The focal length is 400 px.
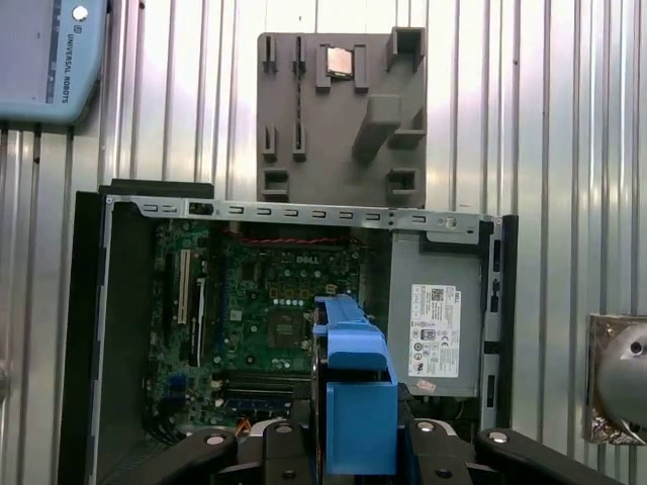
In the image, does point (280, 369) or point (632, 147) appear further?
point (632, 147)

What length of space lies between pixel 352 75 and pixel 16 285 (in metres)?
0.487

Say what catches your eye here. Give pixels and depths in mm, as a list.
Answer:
- grey power supply (435, 323): 339 mm

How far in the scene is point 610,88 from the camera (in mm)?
516

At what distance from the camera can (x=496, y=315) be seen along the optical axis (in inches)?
13.01

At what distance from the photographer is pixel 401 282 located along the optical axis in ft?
1.114

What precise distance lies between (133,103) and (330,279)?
0.329 metres

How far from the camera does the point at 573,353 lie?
0.504 metres

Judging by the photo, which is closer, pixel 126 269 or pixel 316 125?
pixel 126 269

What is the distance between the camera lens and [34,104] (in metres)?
0.459

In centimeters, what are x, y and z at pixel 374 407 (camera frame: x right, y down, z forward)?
(1.6, 4.7, 11.7)

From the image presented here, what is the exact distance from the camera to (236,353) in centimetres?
47.3

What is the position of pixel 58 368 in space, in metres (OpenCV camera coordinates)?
(-0.321, 0.148, 0.485)

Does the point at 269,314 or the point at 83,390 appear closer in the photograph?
the point at 83,390

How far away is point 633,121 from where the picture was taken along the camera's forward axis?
51.7 cm

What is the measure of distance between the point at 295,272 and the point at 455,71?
328 mm

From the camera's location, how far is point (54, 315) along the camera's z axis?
1.597 ft

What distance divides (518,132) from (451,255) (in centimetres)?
27.0
